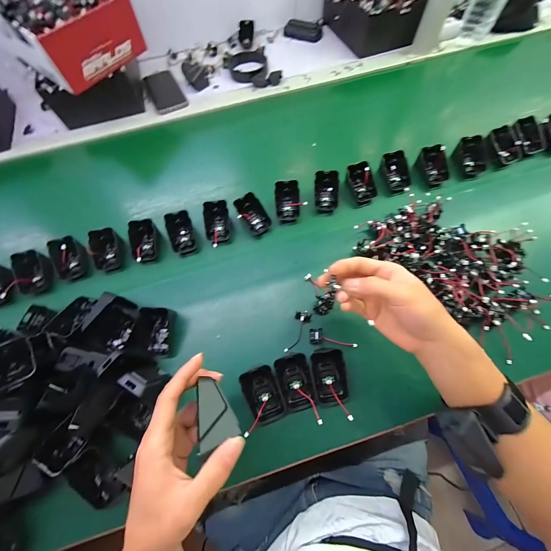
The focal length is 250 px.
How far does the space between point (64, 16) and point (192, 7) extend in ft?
1.364

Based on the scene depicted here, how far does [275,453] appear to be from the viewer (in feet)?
1.085

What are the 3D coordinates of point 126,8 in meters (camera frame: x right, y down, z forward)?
(-0.273, -0.489, 0.455)

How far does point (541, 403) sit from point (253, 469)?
51.8 centimetres

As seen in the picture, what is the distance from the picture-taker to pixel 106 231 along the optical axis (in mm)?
412

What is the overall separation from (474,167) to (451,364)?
41.5 cm

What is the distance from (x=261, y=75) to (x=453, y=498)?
1430 millimetres

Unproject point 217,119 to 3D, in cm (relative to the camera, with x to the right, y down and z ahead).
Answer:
(-18.5, -49.6, 79.2)

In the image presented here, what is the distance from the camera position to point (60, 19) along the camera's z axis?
1.377 ft

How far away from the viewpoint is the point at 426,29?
0.603 metres

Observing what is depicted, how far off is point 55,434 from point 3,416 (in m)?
0.068

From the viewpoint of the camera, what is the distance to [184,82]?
2.011 ft

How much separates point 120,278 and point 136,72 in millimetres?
577

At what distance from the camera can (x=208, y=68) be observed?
63.4 cm

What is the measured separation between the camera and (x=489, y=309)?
35.3cm

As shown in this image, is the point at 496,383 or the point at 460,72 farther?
the point at 460,72

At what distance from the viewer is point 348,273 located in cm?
28.7

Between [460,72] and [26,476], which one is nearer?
[26,476]

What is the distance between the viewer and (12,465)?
11.24 inches

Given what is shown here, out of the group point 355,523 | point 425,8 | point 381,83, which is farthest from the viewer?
point 381,83

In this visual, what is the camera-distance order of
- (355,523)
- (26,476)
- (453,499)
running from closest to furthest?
(26,476) < (355,523) < (453,499)

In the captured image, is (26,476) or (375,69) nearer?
(26,476)

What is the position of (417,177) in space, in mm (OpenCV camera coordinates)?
(263, -183, 462)
